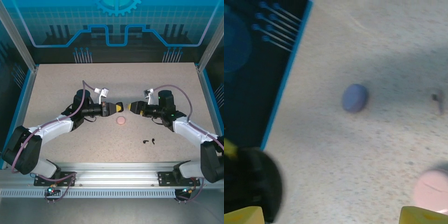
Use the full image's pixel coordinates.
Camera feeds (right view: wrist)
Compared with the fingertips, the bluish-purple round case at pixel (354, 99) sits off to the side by 40 mm right.
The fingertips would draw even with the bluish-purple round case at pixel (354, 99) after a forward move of 272 mm.
